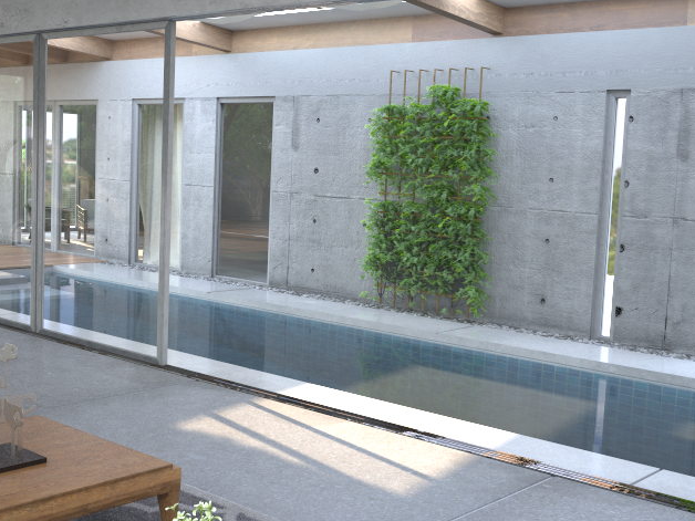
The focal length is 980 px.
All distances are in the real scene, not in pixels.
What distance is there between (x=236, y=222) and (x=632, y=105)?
5.73 metres

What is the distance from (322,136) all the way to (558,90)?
320cm

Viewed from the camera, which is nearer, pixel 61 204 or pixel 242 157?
pixel 61 204

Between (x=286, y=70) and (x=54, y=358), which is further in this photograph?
(x=286, y=70)

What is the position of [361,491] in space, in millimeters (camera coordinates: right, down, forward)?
(70, 1196, 5088)

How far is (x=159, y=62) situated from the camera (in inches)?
302

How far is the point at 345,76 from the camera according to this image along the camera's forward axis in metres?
11.8

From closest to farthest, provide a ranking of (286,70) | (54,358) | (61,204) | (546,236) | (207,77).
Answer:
(54,358) → (61,204) → (546,236) → (286,70) → (207,77)

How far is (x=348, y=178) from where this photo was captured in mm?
11865

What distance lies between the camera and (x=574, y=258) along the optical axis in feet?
32.8

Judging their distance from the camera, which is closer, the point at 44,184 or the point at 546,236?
the point at 44,184

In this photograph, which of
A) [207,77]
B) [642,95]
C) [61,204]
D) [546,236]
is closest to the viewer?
[61,204]

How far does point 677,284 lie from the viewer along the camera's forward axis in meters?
9.35

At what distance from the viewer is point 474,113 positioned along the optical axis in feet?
34.1

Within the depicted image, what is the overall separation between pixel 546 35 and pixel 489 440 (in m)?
5.33

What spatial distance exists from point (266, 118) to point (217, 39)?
129 centimetres

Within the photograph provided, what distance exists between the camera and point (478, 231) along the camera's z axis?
1054 centimetres

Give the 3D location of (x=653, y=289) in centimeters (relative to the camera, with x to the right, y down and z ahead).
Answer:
(292, 27, 950)

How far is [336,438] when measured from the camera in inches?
238

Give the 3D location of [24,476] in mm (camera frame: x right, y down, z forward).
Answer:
(-1330, 890, 4004)

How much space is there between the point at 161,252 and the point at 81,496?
4040mm

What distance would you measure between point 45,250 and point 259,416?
134 inches

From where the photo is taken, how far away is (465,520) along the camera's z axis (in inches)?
187
